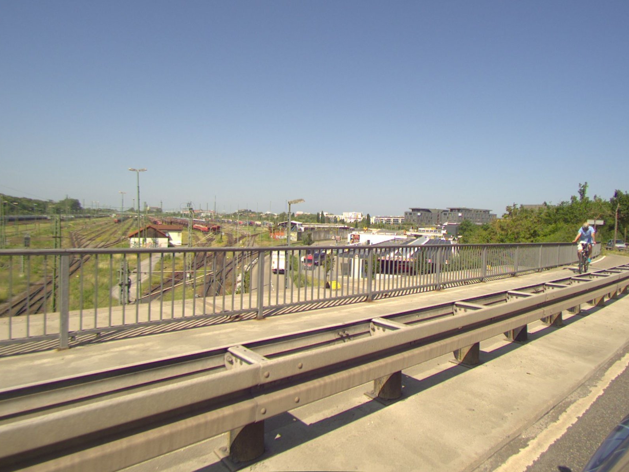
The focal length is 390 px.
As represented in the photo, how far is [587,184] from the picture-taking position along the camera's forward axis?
61.2 metres

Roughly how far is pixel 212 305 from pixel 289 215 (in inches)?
1101

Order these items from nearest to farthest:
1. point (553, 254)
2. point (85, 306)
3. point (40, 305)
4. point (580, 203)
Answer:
point (553, 254), point (85, 306), point (40, 305), point (580, 203)

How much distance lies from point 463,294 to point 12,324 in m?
40.0

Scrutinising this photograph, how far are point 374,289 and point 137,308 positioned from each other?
38.2 metres

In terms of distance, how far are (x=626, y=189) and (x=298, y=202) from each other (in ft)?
257

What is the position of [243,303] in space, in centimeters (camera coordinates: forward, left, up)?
(4209, 765, -693)

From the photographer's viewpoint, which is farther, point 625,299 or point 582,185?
point 582,185

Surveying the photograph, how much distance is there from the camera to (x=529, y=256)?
12.5 metres

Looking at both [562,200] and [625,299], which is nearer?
[625,299]

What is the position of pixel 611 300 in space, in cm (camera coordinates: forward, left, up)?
(799, -611, -127)

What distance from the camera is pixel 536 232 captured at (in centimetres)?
5310

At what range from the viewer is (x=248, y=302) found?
133 ft

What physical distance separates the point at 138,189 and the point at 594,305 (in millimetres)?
26309

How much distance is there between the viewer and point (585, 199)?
61.8 m

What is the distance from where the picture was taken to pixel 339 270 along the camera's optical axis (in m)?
6.53

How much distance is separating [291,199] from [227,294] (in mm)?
32688

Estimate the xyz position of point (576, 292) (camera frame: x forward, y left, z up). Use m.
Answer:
(5.50, -3.69, -0.77)

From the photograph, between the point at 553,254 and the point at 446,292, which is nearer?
the point at 446,292

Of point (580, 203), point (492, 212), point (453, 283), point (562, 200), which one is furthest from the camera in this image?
point (562, 200)

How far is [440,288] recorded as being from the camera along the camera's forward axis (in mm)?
8630

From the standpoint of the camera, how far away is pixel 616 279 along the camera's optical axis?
293 inches

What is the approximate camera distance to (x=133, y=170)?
26331mm
